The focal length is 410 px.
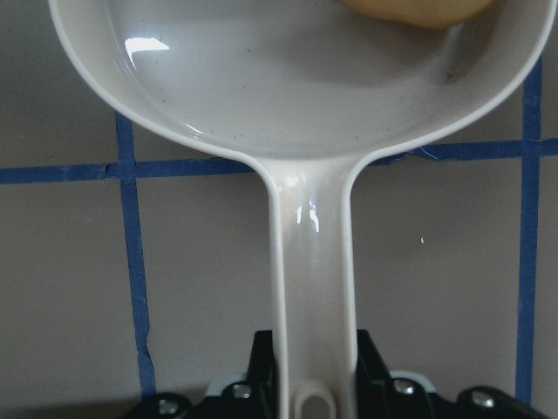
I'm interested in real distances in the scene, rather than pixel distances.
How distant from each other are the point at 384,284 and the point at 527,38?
148mm

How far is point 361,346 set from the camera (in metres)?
0.141

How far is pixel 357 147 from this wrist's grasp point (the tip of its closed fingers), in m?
0.093

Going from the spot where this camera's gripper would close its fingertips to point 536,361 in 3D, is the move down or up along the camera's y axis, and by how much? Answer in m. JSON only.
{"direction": "down", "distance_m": 0.037}

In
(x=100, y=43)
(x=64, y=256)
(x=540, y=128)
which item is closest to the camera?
(x=100, y=43)

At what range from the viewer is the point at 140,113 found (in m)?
0.158

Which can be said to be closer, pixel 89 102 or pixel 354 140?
pixel 354 140

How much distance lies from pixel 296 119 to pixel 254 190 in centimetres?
6.3

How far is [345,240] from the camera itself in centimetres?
13.6

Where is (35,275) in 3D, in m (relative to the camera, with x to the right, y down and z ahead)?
(-0.156, 0.042, 0.257)

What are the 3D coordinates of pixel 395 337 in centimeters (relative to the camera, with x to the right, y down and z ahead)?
(7.1, 7.9, 25.1)

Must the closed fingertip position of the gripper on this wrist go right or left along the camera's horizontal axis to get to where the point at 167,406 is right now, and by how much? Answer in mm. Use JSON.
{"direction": "left", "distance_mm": 41}

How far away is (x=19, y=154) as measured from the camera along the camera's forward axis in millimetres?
248

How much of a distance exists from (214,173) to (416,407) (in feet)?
0.575

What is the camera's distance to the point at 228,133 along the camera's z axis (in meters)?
0.192

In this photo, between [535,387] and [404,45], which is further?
[535,387]

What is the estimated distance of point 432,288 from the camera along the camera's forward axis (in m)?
0.247

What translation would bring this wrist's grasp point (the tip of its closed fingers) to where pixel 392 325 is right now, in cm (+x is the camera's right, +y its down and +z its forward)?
(5.7, 1.4, 9.0)

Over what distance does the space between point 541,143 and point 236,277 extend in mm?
196

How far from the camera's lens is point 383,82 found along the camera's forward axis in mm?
198

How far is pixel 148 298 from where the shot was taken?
0.838 ft

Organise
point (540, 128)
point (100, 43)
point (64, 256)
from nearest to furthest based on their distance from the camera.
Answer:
1. point (100, 43)
2. point (540, 128)
3. point (64, 256)

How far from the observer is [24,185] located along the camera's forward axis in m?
0.250

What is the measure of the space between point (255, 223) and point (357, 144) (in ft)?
0.283

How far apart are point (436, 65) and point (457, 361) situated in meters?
0.177

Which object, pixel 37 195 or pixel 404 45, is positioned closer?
pixel 404 45

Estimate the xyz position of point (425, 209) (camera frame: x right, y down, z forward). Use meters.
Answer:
(0.086, 0.000, 0.241)
